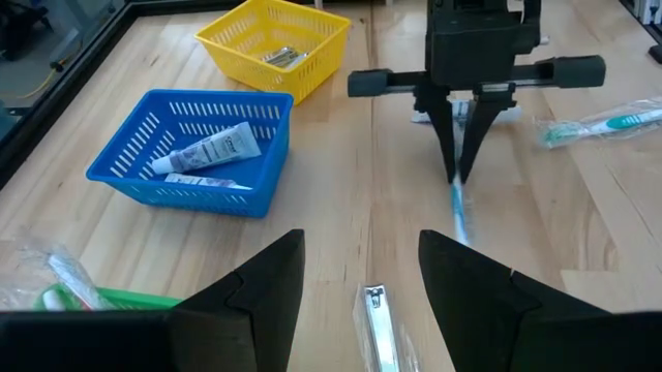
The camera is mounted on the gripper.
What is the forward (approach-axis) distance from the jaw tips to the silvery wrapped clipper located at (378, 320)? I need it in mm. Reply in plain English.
The forward offset of the silvery wrapped clipper located at (378, 320) from the gripper's fingertips along the gripper's axis is 88 mm.
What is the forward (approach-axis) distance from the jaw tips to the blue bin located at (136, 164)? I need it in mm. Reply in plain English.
The forward offset of the blue bin located at (136, 164) from the gripper's fingertips along the gripper's axis is 202 mm.
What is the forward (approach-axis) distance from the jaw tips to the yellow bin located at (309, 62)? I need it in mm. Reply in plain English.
The forward offset of the yellow bin located at (309, 62) from the gripper's fingertips along the gripper's axis is 276 mm.
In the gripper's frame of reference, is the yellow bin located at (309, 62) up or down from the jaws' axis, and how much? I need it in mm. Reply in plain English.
The TCP, moving up or down in the gripper's frame to center on the yellow bin located at (309, 62), needs to go 61 mm up.
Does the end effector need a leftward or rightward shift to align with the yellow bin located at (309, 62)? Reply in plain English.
Measured against the claw, the yellow bin located at (309, 62) lies left.
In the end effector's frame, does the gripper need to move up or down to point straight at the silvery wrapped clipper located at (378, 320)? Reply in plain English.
To aim directly at the silvery wrapped clipper located at (378, 320), the end effector must shift, in its own frame, down.
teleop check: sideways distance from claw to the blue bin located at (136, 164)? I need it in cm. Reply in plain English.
The arm's lateral step to align the jaws with the blue bin located at (136, 164) is 20 cm to the left.
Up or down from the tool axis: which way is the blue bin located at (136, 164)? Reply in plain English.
In the gripper's frame, the vertical direction toward the blue bin located at (136, 164) is down.
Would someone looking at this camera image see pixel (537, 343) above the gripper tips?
No.
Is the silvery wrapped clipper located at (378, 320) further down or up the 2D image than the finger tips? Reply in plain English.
In the 2D image, the silvery wrapped clipper located at (378, 320) appears further down.
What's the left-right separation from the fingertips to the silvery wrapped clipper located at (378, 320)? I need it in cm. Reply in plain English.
I need to move sideways to line up with the silvery wrapped clipper located at (378, 320), and the move is 2 cm to the right.
